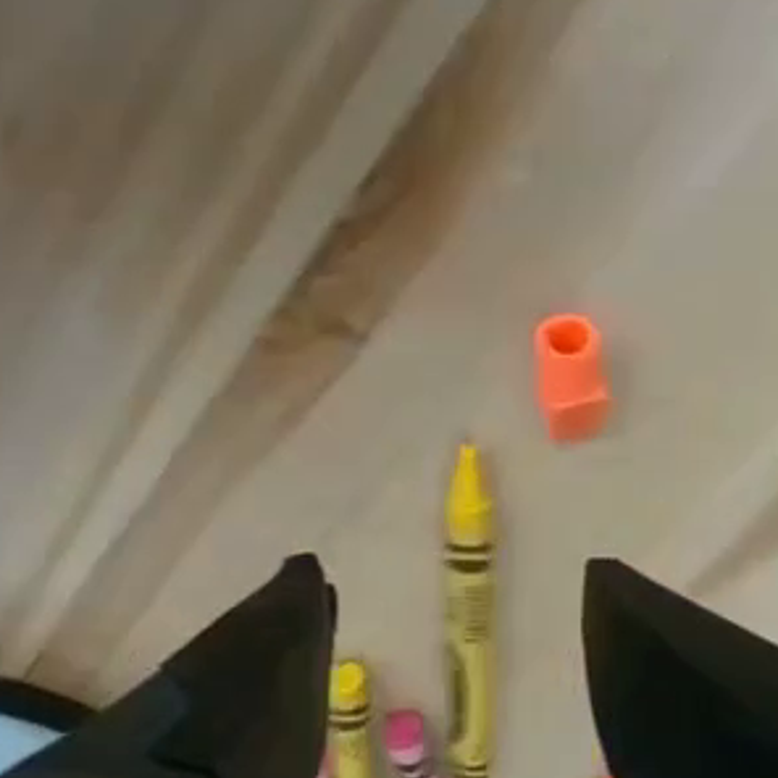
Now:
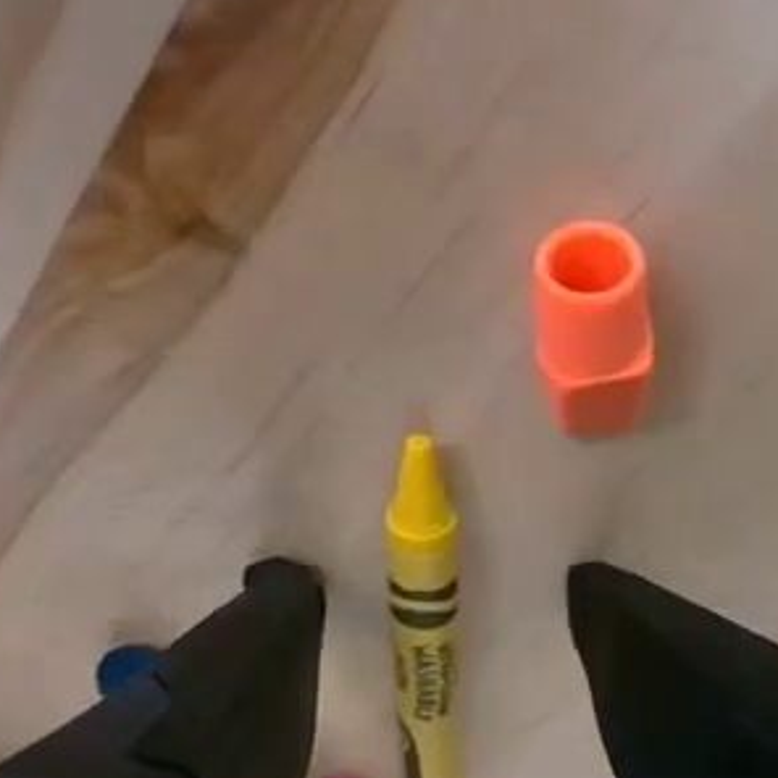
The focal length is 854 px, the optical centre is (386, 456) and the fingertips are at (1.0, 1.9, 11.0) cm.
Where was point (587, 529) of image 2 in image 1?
[571, 500]
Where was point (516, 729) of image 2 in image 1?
[537, 646]
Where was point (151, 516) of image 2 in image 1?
[288, 509]
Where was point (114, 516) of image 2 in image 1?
[264, 511]
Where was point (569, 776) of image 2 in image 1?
[571, 688]
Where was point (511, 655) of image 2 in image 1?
[530, 591]
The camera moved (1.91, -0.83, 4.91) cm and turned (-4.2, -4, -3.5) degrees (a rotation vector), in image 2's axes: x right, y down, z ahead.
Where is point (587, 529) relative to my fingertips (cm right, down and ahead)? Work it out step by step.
Match in image 1: (571, 500)
Lens distortion: small
Corrected for the turn = (571, 500) rotated by (4.2, 4, 3.5) degrees = (633, 451)
Parallax in y = 451 - 529 = -78 px
Pixels from centre = 451 - 456 = -5 px
Depth = (focal length * move down - pixels from centre * move ahead) / parallax = (854 * (-0.83) - (-5) * 4.91) / (-78) = (-708.82 - (-24.55)) / (-78) = -684.27 / (-78) = 8.8 cm
Right of the camera = (x - centre x) * depth / focal length = (587 - 386) * 8.8 / 854 = 2.1 cm
Down from the camera = (y - centre y) * depth / focal length = (529 - 456) * 8.8 / 854 = 0.8 cm
Offset = (right, down, depth) - fingertips = (2.1, 0.8, 8.8) - (1.0, 1.9, 11.0) = (1.1, -1.1, -2.2) cm
If I closed now, would that point be between the fingertips? no
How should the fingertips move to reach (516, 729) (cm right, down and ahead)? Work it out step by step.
Match in image 1: (537, 646)
Lens distortion: small
Corrected for the turn = (537, 646) rotated by (4.2, 4, 3.5) degrees = (587, 594)
Parallax in y = 594 - 729 = -135 px
Pixels from centre = 594 - 456 = 138 px
Depth = (focal length * move down - pixels from centre * move ahead) / parallax = (854 * (-0.83) - 138 * 4.91) / (-135) = (-708.82 - 677.58) / (-135) = -1386.4 / (-135) = 10.3 cm
Right of the camera = (x - centre x) * depth / focal length = (516 - 386) * 10.3 / 854 = 1.6 cm
Down from the camera = (y - centre y) * depth / focal length = (729 - 456) * 10.3 / 854 = 3.3 cm
Offset = (right, down, depth) - fingertips = (1.6, 3.3, 10.3) - (1.0, 1.9, 11.0) = (0.6, 1.4, -0.7) cm
If I closed now, would that point be between the fingertips? maybe
